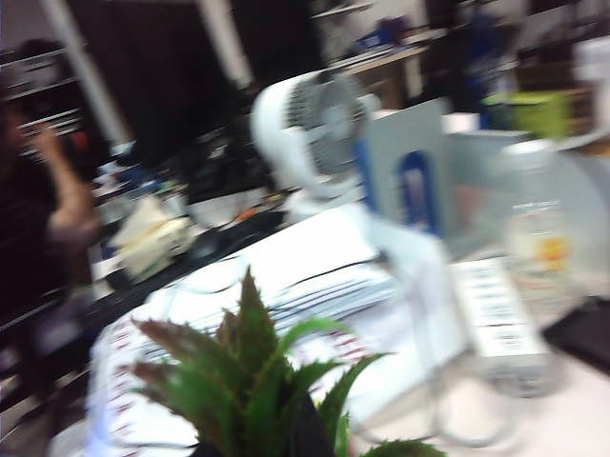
Prompt: To set a sponge in the same half of the image as the power strip, should the robot put it in the right or left half?
Options: right | left
Response: right

Prompt: Suppose the picture is drawn on a screen starting at its bottom row. Which shows up first, the power strip or the bottle at pixel (537,233)?
Options: the power strip | the bottle
Response: the power strip

Prompt: If the image were displayed upside down on a monitor, which of the power strip or the bottle at pixel (537,233) would a viewer see further up the screen?
Options: the bottle | the power strip
Response: the power strip

Prompt: If the power strip were pushed a little toward the right edge of the frame, would it get farther from the centre?
Options: no | yes
Response: yes

